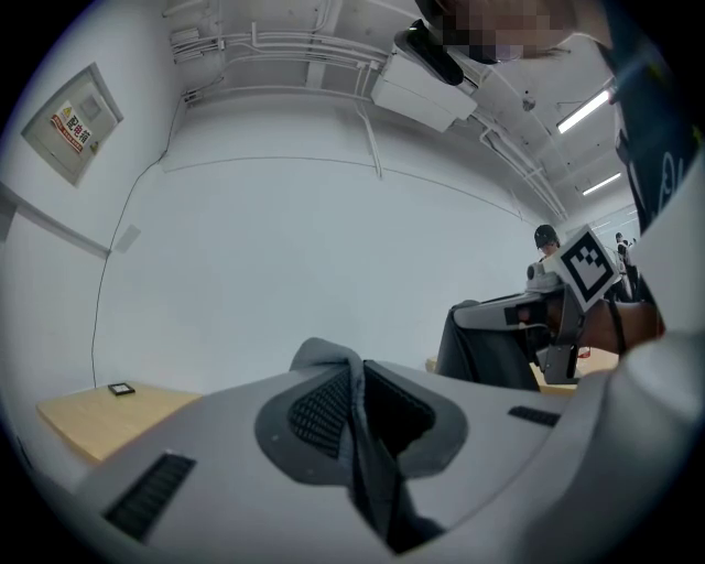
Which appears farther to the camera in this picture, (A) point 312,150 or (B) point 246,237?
(A) point 312,150

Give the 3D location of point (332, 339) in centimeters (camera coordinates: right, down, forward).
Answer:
(-10.6, 30.0, 81.3)

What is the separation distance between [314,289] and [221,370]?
0.63m

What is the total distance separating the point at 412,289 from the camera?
1001 millimetres

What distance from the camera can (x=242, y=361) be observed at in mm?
670

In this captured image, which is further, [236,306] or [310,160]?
[310,160]

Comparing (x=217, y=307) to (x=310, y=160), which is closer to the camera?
(x=217, y=307)

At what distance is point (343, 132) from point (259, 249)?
121.1cm

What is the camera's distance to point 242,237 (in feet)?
2.56

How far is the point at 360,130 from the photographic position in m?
1.19

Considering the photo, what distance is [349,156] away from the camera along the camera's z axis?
1080mm

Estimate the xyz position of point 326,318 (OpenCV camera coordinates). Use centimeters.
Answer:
(-13.5, 19.4, 82.7)

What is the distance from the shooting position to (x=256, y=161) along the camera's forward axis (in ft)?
2.86

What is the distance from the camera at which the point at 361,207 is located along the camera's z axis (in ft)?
3.33

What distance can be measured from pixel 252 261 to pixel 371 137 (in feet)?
4.39

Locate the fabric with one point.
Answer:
(357,405)

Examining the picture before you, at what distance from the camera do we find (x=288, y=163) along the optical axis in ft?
3.06

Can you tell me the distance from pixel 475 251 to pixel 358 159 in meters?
1.26
